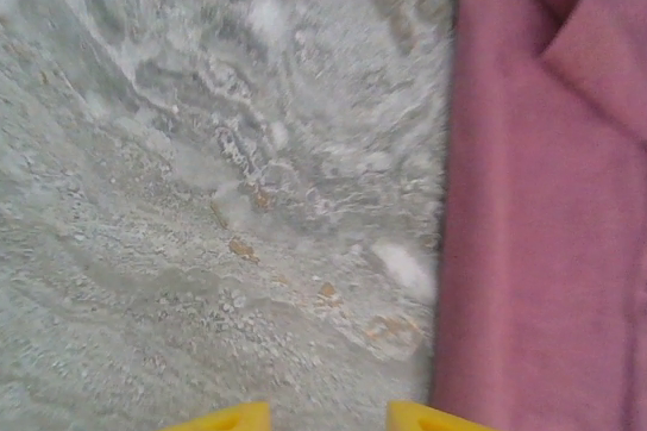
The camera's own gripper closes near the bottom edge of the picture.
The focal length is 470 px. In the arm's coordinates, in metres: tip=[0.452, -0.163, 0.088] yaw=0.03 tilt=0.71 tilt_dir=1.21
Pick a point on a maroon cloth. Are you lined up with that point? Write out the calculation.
Maroon cloth: at (567, 351)
Where the gripper would land if lowered straight down: (265, 394)
Error right in the picture ≈ 0.126 m
Error up in the picture ≈ 0.013 m
Picture right, in the arm's axes = (cos(yaw), sin(yaw)) = (cos(0.03), sin(0.03)) = (1.000, 0.030)
Picture up, in the arm's axes = (-sin(yaw), cos(yaw)) = (-0.030, 1.000)
Move = error right × picture right + error up × picture up = 0.126 × (1.000, 0.030) + 0.013 × (-0.030, 1.000) = (0.126, 0.017) m
Target = tip + move = (0.452, -0.163) + (0.126, 0.017) = (0.578, -0.146) m
Distance to move = √(0.126² + 0.017²) = 0.127 m
Lined up (within 0.02 m)? 0.127 ≥ 0.02, so no
